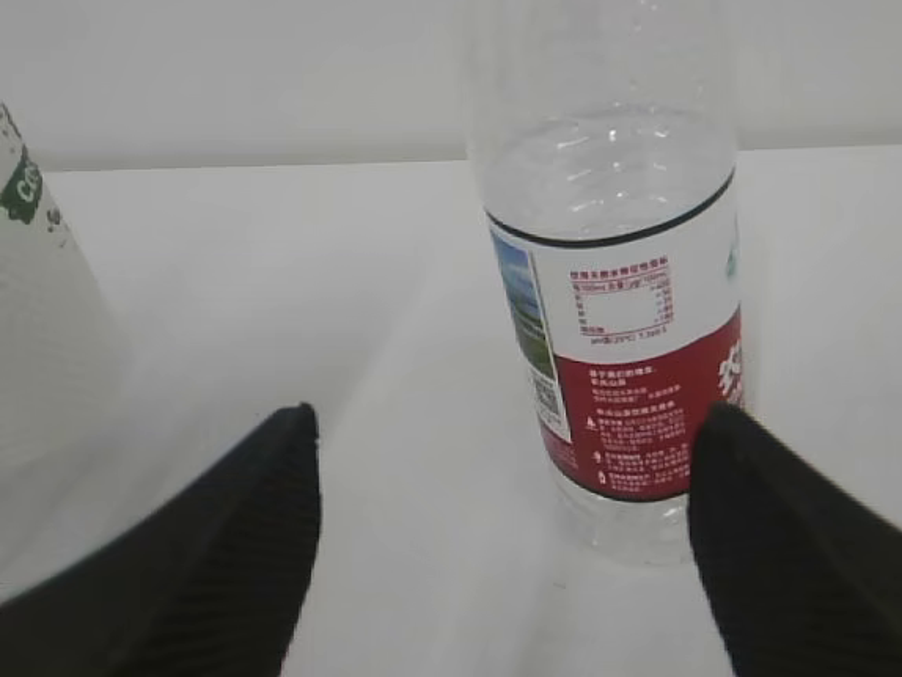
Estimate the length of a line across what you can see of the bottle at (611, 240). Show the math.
Actual size ≈ 5.8 cm
Edges: (496, 247), (736, 233)
Apparent size = √((736 − 496)² + (247 − 233)²) = 240 px
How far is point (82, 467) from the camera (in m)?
0.330
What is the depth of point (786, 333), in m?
0.307
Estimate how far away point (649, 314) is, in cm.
18.1
